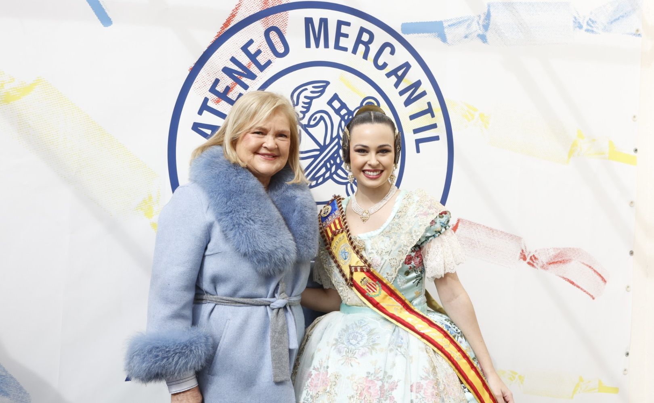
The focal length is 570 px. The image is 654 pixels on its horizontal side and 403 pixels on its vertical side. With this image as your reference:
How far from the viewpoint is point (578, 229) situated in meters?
2.37

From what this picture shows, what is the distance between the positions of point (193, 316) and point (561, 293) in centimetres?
162

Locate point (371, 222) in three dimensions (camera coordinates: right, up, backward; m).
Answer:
(0.13, -0.06, -1.66)

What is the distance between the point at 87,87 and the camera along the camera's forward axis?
176 cm

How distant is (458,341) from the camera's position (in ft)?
5.21

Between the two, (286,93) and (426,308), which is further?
(286,93)

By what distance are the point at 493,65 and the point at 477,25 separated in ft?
0.55

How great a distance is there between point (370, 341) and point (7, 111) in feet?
4.11

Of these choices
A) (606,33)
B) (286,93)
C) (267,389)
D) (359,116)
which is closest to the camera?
(267,389)

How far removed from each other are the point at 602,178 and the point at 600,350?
2.39 ft

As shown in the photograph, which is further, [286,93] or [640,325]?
[640,325]

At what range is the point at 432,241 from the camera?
5.21 ft

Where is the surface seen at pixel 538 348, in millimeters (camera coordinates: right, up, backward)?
(868, -603, -2328)

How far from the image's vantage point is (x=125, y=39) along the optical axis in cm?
180

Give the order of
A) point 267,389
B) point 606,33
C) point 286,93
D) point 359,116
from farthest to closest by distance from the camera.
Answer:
point 606,33 > point 286,93 > point 359,116 > point 267,389

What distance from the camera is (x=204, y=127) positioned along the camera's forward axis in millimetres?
1909

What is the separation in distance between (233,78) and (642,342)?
2.01 meters

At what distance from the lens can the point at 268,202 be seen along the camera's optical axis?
4.70 feet

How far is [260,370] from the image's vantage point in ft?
4.57

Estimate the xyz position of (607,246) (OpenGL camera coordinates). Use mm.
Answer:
(1185, -191, -2396)

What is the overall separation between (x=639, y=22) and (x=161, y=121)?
1975mm

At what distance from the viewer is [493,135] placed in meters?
2.26
